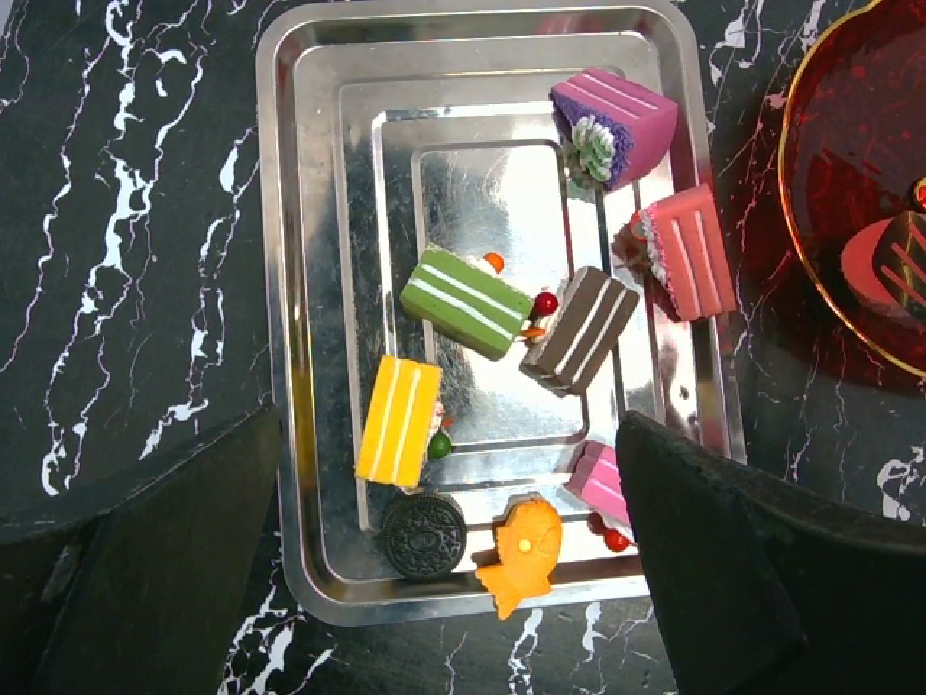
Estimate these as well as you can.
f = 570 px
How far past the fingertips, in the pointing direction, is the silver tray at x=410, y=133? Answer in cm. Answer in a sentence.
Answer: Projected onto the approach axis, the distance from the fingertips to the silver tray at x=410, y=133 comes to 23.0 cm.
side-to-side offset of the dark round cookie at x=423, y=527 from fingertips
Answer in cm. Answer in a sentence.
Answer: The lateral offset of the dark round cookie at x=423, y=527 from the gripper fingertips is 1.4 cm left.
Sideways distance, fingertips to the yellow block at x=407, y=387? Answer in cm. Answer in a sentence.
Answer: The TCP must translate sideways to align with the yellow block at x=407, y=387, by 2.2 cm left.
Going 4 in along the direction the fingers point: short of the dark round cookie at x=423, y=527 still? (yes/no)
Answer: no
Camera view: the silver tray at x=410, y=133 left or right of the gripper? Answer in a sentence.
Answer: Relative to the end effector, the silver tray at x=410, y=133 falls on the left.
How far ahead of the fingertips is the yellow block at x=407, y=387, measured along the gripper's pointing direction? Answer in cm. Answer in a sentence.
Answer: In the gripper's forward direction, the gap from the tips to the yellow block at x=407, y=387 measures 9.2 cm.
